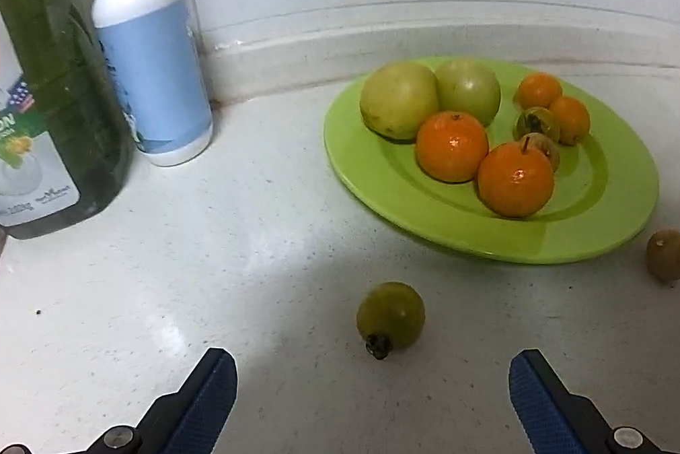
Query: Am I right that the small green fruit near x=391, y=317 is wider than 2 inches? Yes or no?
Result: no
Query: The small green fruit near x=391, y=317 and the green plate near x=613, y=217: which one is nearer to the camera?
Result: small green fruit
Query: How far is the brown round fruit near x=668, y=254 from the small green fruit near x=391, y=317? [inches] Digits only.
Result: 6.0
